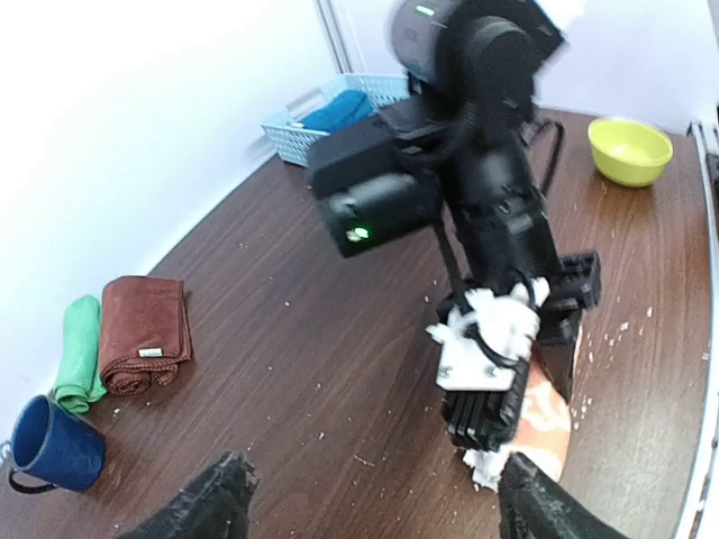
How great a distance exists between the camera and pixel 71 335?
39.8 cm

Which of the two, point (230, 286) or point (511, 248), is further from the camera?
point (230, 286)

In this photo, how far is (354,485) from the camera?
260mm

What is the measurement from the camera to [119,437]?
0.34m

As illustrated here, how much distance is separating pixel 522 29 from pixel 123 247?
0.60 meters

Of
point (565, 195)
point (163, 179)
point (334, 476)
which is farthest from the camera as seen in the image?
point (163, 179)

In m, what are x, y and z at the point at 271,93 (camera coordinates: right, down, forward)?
(-0.192, -0.366, 0.662)

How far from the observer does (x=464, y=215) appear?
0.21 m

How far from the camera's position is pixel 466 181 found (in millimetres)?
197

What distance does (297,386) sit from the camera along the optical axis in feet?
1.09

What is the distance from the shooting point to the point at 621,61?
45.4 cm

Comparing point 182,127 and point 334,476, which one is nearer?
point 334,476

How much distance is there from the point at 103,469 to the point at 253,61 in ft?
2.27

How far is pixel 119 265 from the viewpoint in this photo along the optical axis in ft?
1.70

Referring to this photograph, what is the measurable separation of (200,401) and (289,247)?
0.718ft

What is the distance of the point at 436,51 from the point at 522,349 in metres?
0.14

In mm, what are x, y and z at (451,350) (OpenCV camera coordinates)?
(41, 35, 183)

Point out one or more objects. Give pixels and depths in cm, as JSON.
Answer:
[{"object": "orange towel", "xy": [548, 419], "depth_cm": 20.7}]
